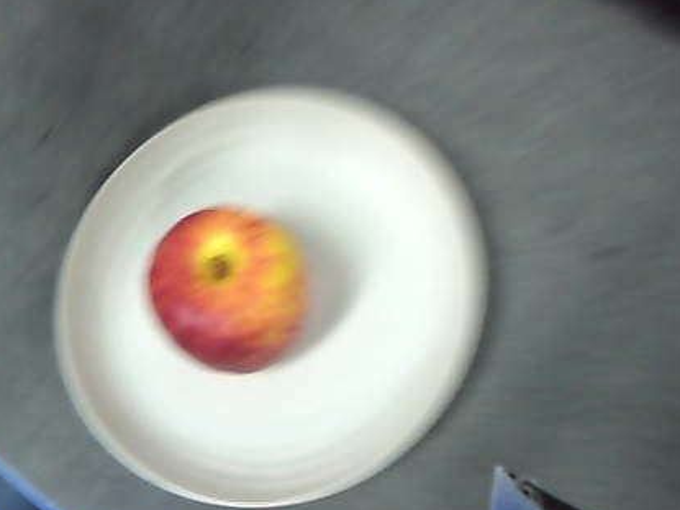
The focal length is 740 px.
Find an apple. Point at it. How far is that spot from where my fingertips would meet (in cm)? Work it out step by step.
Where the fingertips would meet: pixel (254, 488), depth ≈ 13.4 cm
Apple: pixel (228, 287), depth ≈ 30.1 cm
Ahead = object depth - fingertip depth = 30.1 - 13.4 = 16.7 cm
Right of the fingertips ≈ -1.1 cm
Down from the fingertips ≈ -4.9 cm
Distance = sqrt(ahead^2 + right^2 + down^2) = sqrt(16.7^2 + (-1.1)^2 + (-4.9)^2) = 17.4 cm
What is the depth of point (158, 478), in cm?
33.8
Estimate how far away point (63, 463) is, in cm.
37.4
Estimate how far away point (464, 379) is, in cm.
34.9
